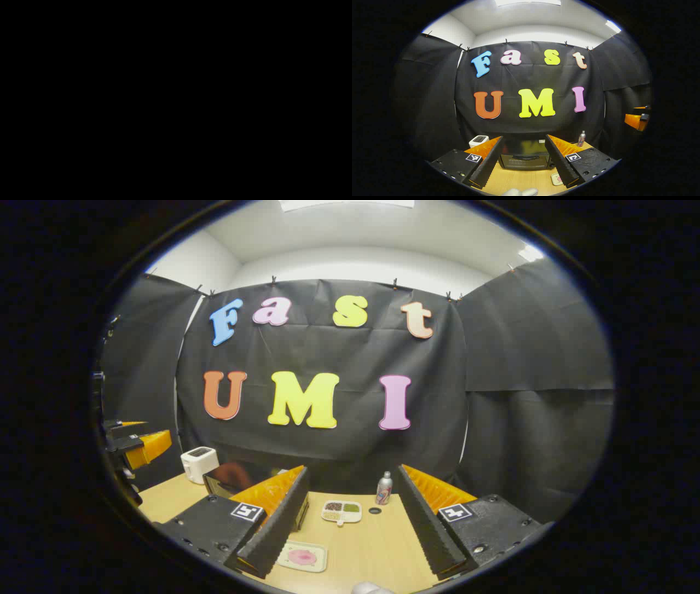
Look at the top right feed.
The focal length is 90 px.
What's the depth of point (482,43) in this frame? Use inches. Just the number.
32.3
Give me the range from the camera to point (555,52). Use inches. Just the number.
32.7
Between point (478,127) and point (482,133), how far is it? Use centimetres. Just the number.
7.6
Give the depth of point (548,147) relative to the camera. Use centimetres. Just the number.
12.1
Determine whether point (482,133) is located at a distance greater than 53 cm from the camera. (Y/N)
Y
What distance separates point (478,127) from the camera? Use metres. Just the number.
0.712
